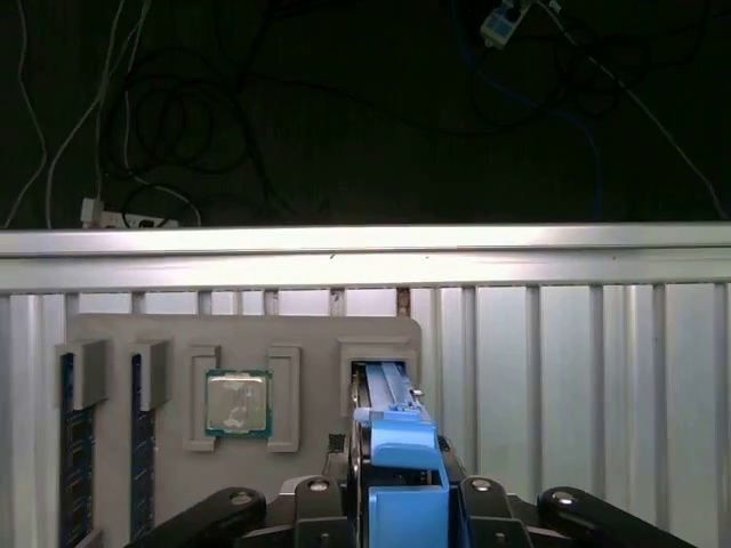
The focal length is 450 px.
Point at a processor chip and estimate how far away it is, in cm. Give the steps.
Position in the image: (238, 402)
Edge pixels: (237, 436), (239, 371)
Apparent size = √((239 − 237)² + (436 − 371)²) = 65 px
Real size ≈ 3.7 cm
Depth = focal length × real size / apparent size = 450 × 3.7 / 65 = 25.6 cm
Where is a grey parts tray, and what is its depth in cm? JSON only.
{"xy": [314, 344], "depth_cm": 26.4}
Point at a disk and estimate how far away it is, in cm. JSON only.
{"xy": [394, 451], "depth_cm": 11.8}
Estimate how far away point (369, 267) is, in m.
0.274
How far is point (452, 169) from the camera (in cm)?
110.2
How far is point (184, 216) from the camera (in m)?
1.093
